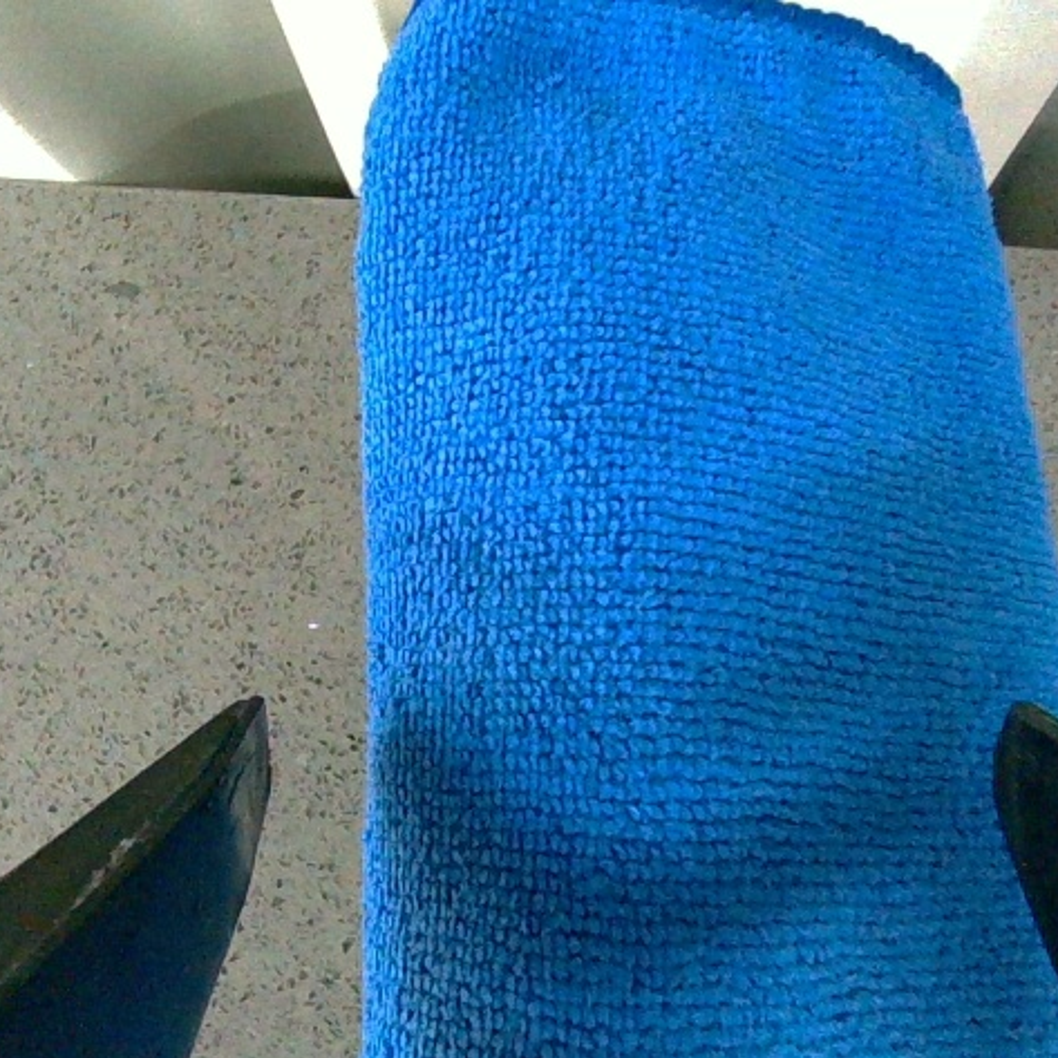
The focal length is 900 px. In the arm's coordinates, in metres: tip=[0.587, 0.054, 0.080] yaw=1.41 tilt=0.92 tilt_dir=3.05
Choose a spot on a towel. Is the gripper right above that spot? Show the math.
Towel: at (716, 598)
Spot straight below the gripper: (618, 737)
Offset right in the image ≈ 0.011 m
Offset up in the image ≈ 0.015 m
Image right, in the arm's axes = (cos(yaw), sin(yaw)) = (cos(1.41), sin(1.41)) = (0.160, 0.987)
Image up, in the arm's axes = (-sin(yaw), cos(yaw)) = (-0.987, 0.160)
Move = offset right · image right + offset up · image up = 0.011 · (0.160, 0.987) + 0.015 · (-0.987, 0.160) = (-0.013, 0.013) m
Target = tip + move = (0.587, 0.054) + (-0.013, 0.013) = (0.574, 0.067) m
Length of the move = √((-0.013)² + 0.013²) = 0.018 m
Lined up (within 0.02 m)? 0.018 < 0.02, so yes
